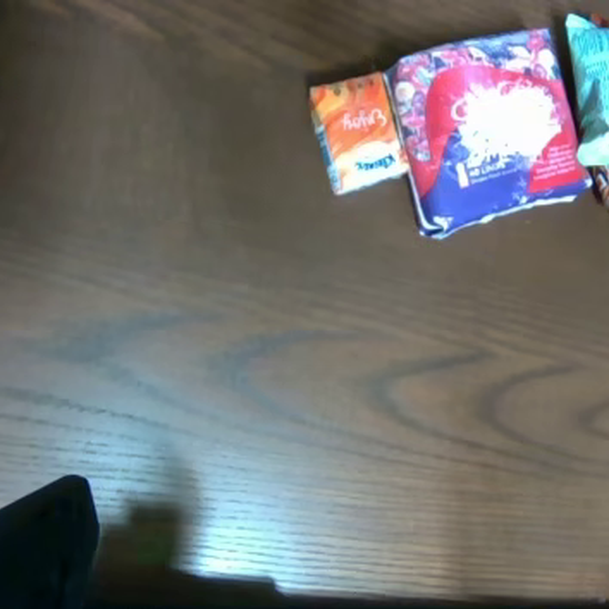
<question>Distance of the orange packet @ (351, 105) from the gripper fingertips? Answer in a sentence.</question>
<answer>Distance from the claw tips to the orange packet @ (351, 105) is estimated at 0.339 m.</answer>
